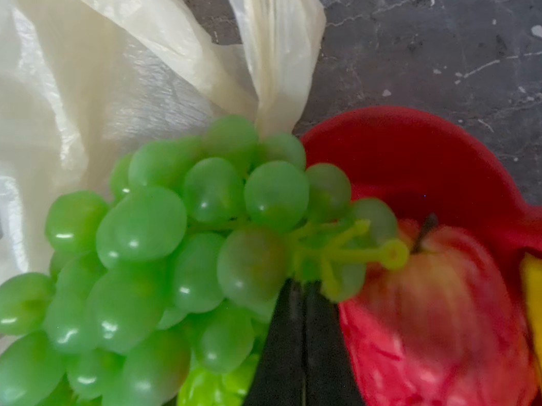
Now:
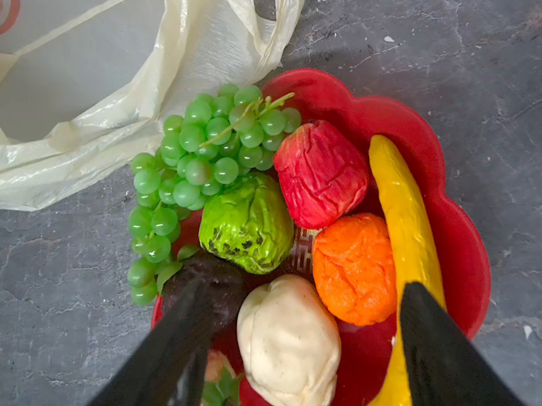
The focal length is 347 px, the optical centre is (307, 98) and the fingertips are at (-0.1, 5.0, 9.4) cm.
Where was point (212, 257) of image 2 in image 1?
out of view
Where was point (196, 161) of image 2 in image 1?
[148, 365]
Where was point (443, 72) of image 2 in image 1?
out of view
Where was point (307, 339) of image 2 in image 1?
out of view
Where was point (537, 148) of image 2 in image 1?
out of view
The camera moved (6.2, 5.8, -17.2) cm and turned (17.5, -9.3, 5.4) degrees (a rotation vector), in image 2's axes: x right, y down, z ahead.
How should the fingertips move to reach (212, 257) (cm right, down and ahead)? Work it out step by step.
Same point in image 1: out of view, so can't triangulate
Depth ≈ 26.1 cm
Right of the camera ≈ -7.1 cm
Down from the camera ≈ 11.2 cm
Offset = (right, down, depth) - fingertips = (-7.1, 11.2, 26.1) - (-0.1, 5.0, 9.4) = (-7.0, 6.2, 16.7) cm
If I closed now, would that point be between the fingertips? no
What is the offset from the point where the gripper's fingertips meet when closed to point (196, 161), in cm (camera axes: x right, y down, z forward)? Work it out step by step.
Same point in image 1: (148, 365)
Lens distortion: small
Without the rotation = (148, 365) rotated by (-17.5, 9.3, -5.4) degrees = (206, 582)
Parallax in y = 582 - 161 = 421 px
Pixels from centre = 582 - 98 = 484 px
Depth = (focal length * move down - pixels from centre * move ahead) / parallax = (347 * 5.8 - 484 * (-17.2)) / 421 = (2012.6 - (-8324.8)) / 421 = 10337.4 / 421 = 24.6 cm
Right of the camera ≈ -7.8 cm
Down from the camera ≈ 4.2 cm
Offset = (right, down, depth) - fingertips = (-7.8, 4.2, 24.6) - (-0.1, 5.0, 9.4) = (-7.7, -0.8, 15.2) cm
If I closed now, would that point be between the fingertips? no
